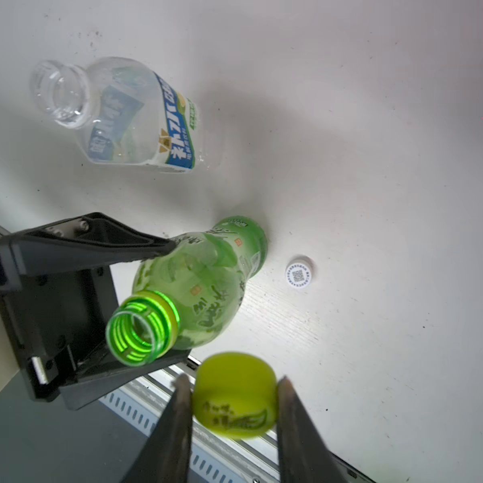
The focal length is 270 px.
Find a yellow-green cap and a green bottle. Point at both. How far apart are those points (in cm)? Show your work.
Yellow-green cap: pixel (234, 391), depth ≈ 8.2 cm
Green bottle: pixel (183, 302), depth ≈ 13.9 cm
Difference in the image plane ≈ 2.8 cm
Depth difference = 13.9 − 8.2 = 5.7 cm
Total distance = √(difference in the image plane² + depth difference²) = √(2.8² + 5.7²) = 6.4 cm
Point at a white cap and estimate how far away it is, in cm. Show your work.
Location: (298, 274)
Edges: (298, 259), (298, 288)
Apparent span = 288 − 259 = 29 px
Real span ≈ 3.2 cm
Depth = focal length × real span / apparent span = 270 × 3.2 / 29 = 29.8 cm
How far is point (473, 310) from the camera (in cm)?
27.0
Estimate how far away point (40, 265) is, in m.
0.148
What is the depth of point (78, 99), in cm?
14.8
